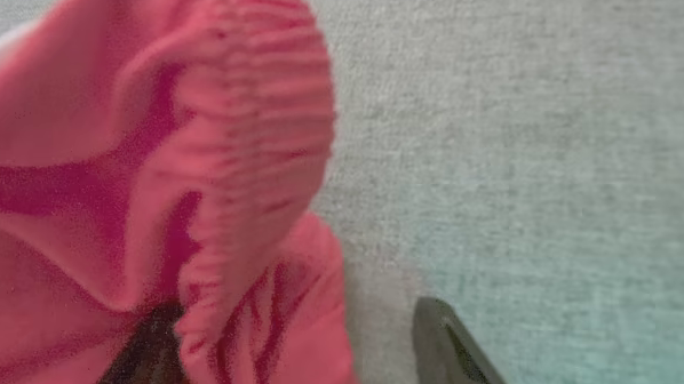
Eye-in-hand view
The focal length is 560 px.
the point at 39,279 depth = 3.5 in
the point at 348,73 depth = 5.4 in
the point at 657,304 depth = 3.6 in
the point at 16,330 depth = 3.3 in
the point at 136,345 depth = 3.5 in
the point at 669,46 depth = 4.8 in
